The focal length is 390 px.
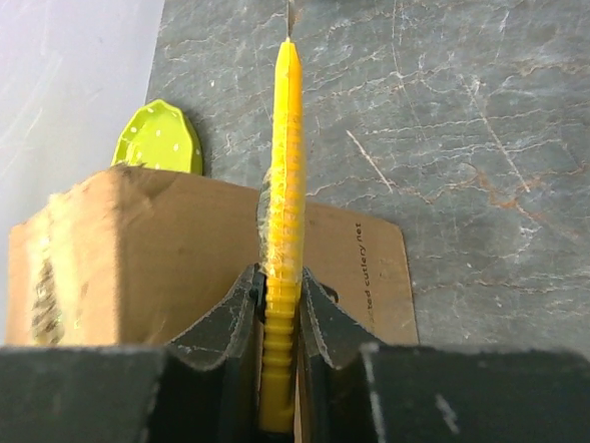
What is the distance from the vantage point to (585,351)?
0.706 ft

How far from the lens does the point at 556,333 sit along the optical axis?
224 mm

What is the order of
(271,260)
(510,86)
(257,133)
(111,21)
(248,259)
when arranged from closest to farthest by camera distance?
(271,260), (248,259), (510,86), (257,133), (111,21)

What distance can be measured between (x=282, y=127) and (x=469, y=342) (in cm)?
21.1

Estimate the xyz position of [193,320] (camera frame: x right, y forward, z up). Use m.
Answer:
(-0.035, 0.133, -0.034)

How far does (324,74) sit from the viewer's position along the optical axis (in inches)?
13.58

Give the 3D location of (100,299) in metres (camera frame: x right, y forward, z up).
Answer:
(-0.061, 0.120, -0.024)

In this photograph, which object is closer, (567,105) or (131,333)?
(131,333)

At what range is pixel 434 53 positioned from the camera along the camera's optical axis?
28.3 centimetres

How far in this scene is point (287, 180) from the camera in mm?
107

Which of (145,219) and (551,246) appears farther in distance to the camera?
(551,246)

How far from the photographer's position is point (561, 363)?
3.4cm

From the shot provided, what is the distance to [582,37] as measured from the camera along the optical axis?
0.228 meters

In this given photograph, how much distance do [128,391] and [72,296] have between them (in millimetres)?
119

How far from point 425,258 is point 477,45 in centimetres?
14.8

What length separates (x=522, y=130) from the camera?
0.243 metres

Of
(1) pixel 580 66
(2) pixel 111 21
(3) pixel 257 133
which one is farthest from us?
(2) pixel 111 21

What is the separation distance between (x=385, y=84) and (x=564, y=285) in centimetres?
18.4

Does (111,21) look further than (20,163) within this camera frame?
Yes

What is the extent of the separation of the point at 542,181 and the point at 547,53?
78mm

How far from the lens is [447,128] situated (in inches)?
10.73

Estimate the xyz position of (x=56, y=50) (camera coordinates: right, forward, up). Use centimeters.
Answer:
(-32.0, 51.1, 22.9)

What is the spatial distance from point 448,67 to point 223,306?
0.251m
